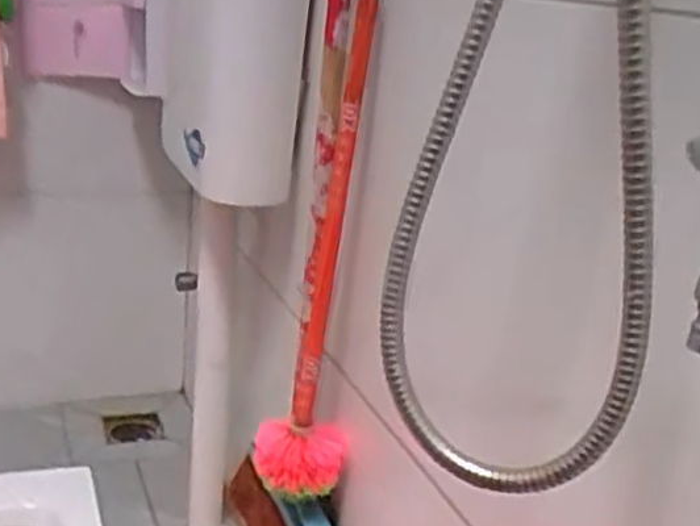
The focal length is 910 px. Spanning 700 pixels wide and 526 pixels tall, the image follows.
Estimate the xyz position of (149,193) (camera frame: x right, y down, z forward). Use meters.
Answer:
(-0.343, -0.118, 1.543)

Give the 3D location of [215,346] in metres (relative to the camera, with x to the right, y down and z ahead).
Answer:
(-0.197, 0.122, 1.322)

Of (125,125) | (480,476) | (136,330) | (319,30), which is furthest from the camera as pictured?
(136,330)

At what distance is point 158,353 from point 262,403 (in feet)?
1.542

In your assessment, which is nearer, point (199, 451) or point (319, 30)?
point (319, 30)

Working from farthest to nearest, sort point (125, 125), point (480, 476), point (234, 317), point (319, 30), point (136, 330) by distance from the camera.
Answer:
point (136, 330) > point (125, 125) > point (234, 317) > point (319, 30) > point (480, 476)

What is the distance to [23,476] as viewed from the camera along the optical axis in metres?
1.389

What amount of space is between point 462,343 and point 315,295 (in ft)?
0.973

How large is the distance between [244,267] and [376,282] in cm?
44.4

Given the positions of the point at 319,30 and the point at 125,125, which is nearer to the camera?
the point at 319,30

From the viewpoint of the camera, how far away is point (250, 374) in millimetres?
1284

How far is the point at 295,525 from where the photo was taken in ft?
3.173

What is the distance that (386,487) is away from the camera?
94.3 centimetres

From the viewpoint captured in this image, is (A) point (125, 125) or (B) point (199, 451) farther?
(A) point (125, 125)

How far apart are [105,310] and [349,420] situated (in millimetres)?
849

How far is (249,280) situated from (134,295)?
46.0 cm

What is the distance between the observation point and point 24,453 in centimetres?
149.1

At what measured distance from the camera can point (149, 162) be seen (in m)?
1.522

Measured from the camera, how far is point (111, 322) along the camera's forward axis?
167.2 centimetres

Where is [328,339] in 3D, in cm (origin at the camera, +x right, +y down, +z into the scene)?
(-2.3, 8.0, 94.7)

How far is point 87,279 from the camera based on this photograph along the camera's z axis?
1.648 metres

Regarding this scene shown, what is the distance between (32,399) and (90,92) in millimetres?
614

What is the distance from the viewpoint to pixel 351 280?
34.43 inches
